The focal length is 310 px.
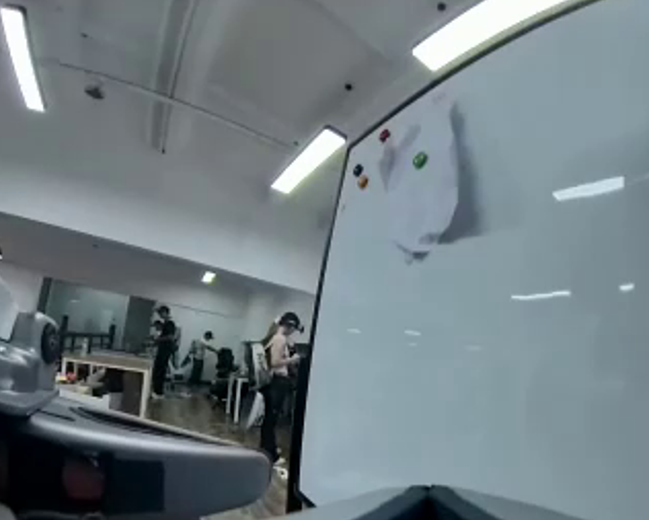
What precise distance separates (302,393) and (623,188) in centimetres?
71.6

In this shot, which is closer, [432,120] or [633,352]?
[633,352]

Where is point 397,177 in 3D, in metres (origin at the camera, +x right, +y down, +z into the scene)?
(0.134, -0.163, 0.602)

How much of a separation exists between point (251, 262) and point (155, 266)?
6.135ft

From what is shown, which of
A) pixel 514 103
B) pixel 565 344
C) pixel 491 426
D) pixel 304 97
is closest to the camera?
pixel 565 344

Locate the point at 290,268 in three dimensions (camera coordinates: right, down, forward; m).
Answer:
(-0.489, 0.113, 4.663)

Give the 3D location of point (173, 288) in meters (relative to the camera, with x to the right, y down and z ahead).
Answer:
(-2.477, 0.387, 5.182)

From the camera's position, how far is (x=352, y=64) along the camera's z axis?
2.604m

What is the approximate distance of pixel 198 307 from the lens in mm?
5304

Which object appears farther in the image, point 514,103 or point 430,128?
point 430,128

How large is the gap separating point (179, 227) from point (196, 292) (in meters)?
1.639

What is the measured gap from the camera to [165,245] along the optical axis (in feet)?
12.877

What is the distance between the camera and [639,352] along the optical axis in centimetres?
16.6

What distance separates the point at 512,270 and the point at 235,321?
5549 millimetres

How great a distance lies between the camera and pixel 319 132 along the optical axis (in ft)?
8.957

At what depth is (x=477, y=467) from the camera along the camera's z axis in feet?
0.876

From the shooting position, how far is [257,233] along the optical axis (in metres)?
4.487

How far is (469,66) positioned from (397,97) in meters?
2.524

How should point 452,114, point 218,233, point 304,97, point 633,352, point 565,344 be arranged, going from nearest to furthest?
point 633,352 → point 565,344 → point 452,114 → point 304,97 → point 218,233

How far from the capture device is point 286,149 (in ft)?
12.321

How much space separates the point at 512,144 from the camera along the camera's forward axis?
14.98 inches

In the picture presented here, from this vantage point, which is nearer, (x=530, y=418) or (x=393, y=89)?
(x=530, y=418)

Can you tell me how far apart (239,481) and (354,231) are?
2.029 ft
